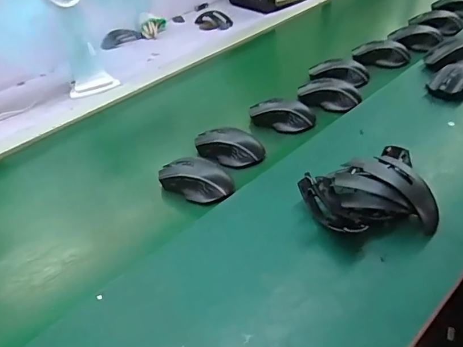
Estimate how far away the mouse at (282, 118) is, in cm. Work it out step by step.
Endpoints: (248, 111), (316, 120)
Physical size ≈ 12.5 cm
Size in pixels = √((316 - 248)² + (120 - 111)²) = 69 px
Focal length ≈ 420 px
Depth = focal length × physical size / size in pixels = 420 × 12.5 / 69 = 76.1 cm
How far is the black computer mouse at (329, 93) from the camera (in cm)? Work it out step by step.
Endpoints: (297, 89), (361, 100)
Physical size ≈ 12.7 cm
Size in pixels = √((361 - 297)² + (100 - 89)²) = 65 px
Depth = focal length × physical size / size in pixels = 420 × 12.7 / 65 = 82.1 cm
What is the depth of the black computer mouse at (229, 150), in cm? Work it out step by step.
Endpoints: (198, 134), (263, 160)
Physical size ≈ 11.8 cm
Size in pixels = √((263 - 198)² + (160 - 134)²) = 70 px
Depth = focal length × physical size / size in pixels = 420 × 11.8 / 70 = 70.8 cm
